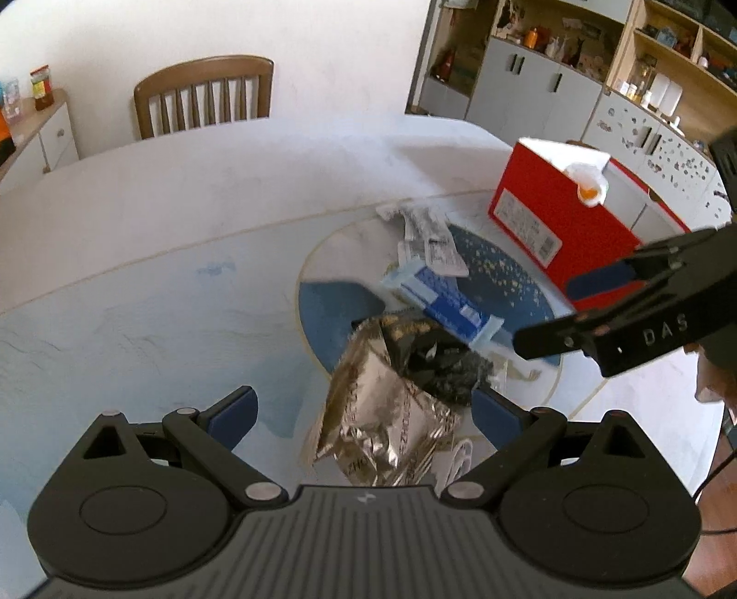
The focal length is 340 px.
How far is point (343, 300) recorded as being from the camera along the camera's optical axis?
0.277 metres

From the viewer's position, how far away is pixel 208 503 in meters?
0.052

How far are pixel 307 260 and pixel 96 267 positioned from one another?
215 millimetres

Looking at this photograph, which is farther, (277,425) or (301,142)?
(301,142)

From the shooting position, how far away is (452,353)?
0.207m

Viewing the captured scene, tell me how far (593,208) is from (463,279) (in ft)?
0.508

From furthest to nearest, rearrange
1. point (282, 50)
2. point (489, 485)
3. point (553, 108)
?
point (553, 108), point (282, 50), point (489, 485)

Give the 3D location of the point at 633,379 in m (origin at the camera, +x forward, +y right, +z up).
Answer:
(0.276, 0.275, -0.073)

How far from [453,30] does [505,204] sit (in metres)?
2.869

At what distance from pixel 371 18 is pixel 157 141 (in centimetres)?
93.6

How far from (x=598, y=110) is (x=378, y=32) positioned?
1.404m

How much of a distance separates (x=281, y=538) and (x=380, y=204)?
366 mm

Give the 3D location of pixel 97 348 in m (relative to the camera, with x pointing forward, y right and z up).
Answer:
(0.208, -0.213, -0.031)

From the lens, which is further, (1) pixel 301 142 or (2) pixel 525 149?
(1) pixel 301 142

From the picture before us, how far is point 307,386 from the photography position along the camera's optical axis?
224 millimetres

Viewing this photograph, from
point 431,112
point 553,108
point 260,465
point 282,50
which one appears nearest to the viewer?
point 260,465

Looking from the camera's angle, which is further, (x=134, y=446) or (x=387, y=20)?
(x=387, y=20)

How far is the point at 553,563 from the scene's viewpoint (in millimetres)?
37

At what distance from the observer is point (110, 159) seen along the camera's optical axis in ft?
1.254

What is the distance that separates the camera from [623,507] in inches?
1.73

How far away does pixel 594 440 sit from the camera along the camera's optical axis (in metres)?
0.069

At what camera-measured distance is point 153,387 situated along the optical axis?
0.201 m

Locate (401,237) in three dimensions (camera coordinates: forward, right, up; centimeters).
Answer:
(34.3, 3.3, 7.2)
